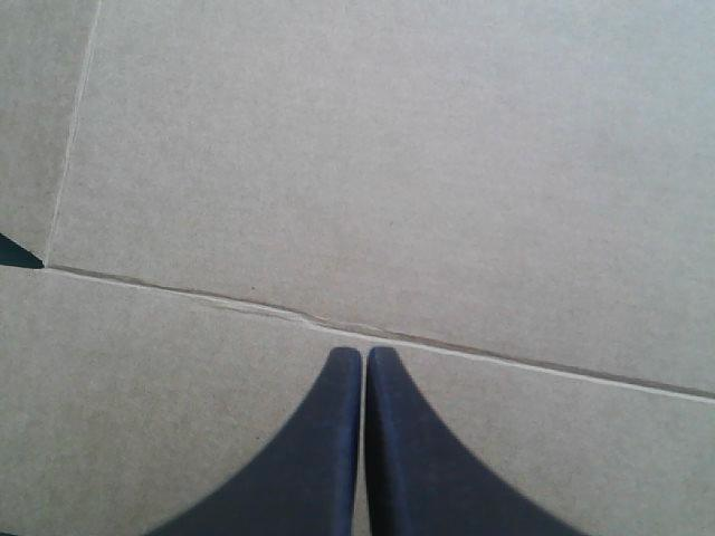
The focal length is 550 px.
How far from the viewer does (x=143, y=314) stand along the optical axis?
0.25 metres

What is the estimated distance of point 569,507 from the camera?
0.676 ft

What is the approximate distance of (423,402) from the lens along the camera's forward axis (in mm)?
94

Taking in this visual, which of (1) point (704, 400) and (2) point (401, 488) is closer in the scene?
(2) point (401, 488)

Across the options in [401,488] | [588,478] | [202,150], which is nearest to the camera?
[401,488]

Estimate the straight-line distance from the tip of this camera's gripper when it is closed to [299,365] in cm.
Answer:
11.6

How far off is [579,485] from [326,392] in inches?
6.17

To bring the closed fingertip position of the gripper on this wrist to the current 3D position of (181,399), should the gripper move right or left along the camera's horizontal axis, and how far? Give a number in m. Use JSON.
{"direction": "left", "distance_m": 0.075}

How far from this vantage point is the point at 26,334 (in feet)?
0.81

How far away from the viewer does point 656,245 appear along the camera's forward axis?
23.9 centimetres

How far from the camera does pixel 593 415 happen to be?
214 millimetres

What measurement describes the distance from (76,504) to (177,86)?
0.664 feet

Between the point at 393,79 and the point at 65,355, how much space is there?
0.20 meters

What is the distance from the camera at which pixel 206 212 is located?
26.6 cm

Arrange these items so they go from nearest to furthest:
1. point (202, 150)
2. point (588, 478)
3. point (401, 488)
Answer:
1. point (401, 488)
2. point (588, 478)
3. point (202, 150)

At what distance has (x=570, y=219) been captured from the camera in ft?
0.81

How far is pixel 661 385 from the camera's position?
0.22 m

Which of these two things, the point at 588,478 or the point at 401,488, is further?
the point at 588,478

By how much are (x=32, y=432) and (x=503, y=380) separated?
0.20m

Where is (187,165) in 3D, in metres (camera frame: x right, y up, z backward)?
(-0.085, 0.038, -0.277)

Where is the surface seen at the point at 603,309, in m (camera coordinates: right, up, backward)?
(0.102, -0.028, -0.230)

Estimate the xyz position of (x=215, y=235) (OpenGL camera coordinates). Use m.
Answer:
(-0.067, 0.003, -0.261)

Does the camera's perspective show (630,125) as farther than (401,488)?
Yes

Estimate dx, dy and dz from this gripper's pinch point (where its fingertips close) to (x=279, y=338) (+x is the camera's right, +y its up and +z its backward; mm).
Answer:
(-35, -10, -117)

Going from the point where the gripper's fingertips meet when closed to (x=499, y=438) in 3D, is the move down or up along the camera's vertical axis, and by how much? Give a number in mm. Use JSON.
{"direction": "down", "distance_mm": 45}

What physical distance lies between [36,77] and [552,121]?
0.27 meters

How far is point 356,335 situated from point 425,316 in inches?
1.20
